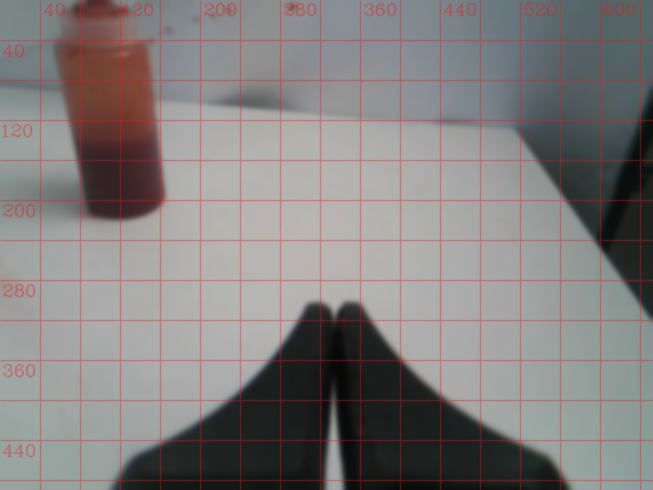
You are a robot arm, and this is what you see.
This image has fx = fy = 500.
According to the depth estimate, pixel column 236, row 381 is 33 cm from the camera.
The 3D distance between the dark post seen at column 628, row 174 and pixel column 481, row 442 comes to 80 cm.
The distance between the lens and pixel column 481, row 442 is 6 cm.
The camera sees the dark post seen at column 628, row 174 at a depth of 74 cm.
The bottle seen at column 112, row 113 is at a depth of 41 cm.
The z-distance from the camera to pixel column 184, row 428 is 30 cm.
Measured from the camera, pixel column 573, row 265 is 47 cm away.
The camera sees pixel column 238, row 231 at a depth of 47 cm.
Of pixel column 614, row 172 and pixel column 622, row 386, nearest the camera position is pixel column 622, row 386.
